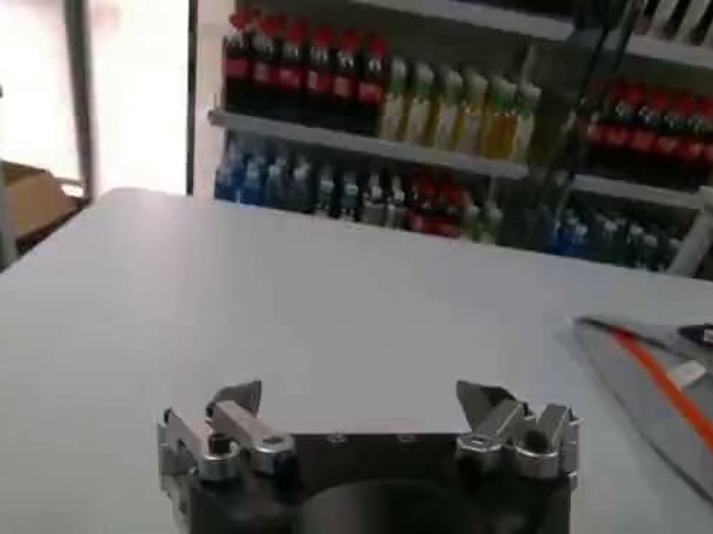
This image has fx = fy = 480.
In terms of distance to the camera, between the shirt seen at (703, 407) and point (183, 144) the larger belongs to point (183, 144).
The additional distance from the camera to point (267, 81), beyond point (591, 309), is 72 cm.
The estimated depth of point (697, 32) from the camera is 127 cm.
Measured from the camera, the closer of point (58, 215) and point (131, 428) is point (131, 428).
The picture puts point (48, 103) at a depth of 190 cm.
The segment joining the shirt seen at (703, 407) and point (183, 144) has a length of 198 cm.
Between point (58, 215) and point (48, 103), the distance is 47 cm.
